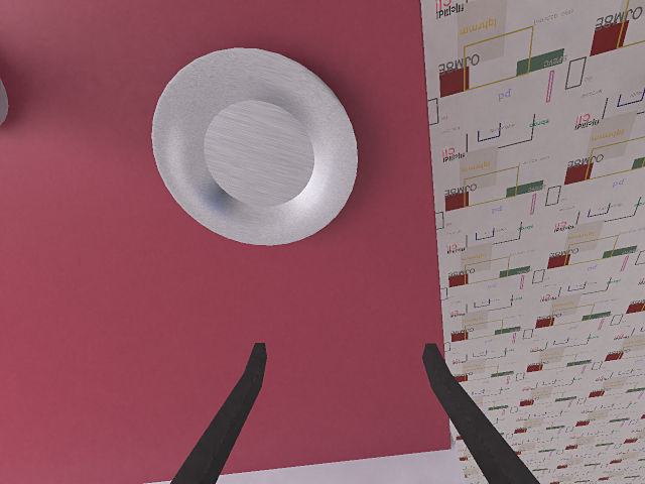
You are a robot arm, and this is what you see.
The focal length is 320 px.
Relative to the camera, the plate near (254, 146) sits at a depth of 11.7 in.
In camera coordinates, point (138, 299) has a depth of 16.6 in.
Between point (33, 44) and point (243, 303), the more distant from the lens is point (243, 303).
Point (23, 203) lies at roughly 13.2 in from the camera.
